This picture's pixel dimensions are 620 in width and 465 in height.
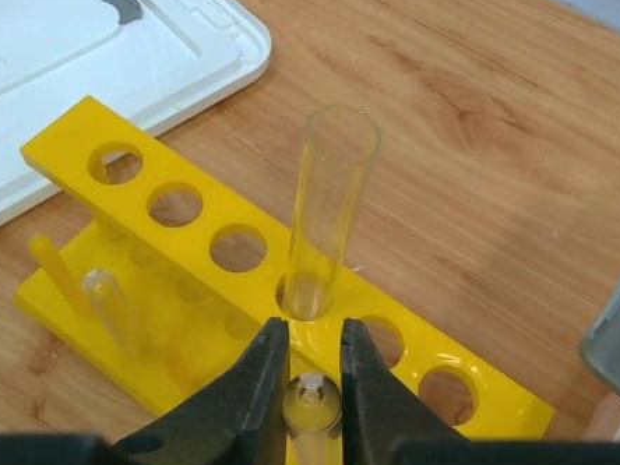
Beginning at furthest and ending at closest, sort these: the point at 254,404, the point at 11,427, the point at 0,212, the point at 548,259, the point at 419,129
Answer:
the point at 419,129 → the point at 548,259 → the point at 0,212 → the point at 11,427 → the point at 254,404

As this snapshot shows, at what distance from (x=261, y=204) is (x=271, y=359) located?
0.797 ft

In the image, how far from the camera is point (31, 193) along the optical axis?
323mm

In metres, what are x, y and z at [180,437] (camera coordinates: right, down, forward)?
(-0.016, 0.026, 0.076)

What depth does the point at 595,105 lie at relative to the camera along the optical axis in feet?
1.352

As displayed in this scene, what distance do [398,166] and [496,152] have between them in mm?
67

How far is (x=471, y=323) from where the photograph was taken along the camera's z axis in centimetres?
32.2

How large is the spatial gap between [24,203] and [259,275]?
0.166 metres

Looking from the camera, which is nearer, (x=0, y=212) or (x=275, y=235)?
(x=275, y=235)

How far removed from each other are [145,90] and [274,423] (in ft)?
1.035

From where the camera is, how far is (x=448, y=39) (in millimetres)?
434

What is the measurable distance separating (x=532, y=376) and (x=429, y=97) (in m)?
0.196

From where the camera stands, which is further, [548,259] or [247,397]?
[548,259]

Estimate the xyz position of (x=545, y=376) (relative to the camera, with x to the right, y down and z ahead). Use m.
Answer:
(0.125, 0.076, 0.309)

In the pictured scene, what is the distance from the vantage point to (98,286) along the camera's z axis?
222 mm

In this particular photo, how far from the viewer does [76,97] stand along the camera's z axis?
0.378 meters

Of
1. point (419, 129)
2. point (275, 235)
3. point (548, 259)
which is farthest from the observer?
point (419, 129)

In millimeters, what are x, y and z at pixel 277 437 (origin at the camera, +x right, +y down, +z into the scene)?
(-5, 35, 101)

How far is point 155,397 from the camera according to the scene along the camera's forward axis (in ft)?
0.913

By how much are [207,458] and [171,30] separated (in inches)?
15.32

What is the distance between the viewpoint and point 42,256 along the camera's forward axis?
245 mm

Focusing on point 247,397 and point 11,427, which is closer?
point 247,397

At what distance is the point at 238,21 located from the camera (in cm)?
41.1
